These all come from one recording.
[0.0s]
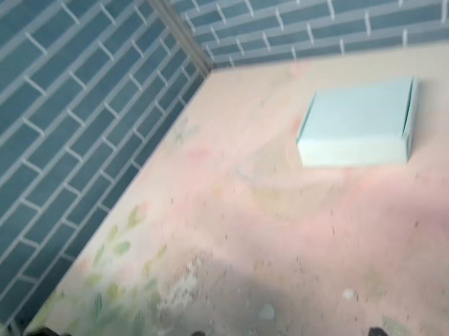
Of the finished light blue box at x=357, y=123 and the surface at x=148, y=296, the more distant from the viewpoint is the surface at x=148, y=296.
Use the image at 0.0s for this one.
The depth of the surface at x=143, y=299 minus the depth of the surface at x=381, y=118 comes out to 13.5 cm.
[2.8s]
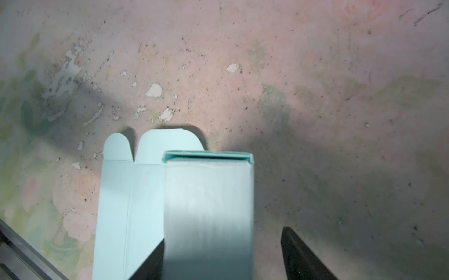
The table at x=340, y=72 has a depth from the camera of 15.9 cm.
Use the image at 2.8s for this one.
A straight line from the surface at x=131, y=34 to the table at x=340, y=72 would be 26.0 cm long.
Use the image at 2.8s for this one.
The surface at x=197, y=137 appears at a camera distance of 18.2 cm.
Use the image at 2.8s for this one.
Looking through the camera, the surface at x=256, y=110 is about 17.2 cm away.
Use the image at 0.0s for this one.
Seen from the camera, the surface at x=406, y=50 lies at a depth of 42.3 cm.
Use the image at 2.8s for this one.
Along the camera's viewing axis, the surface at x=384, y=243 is 13.8 cm out.
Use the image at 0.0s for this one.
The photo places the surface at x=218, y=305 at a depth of 36.0 cm.
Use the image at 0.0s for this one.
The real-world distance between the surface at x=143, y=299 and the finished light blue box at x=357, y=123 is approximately 41.4 cm.
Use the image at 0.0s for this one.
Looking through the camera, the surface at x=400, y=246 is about 25.9 cm away.
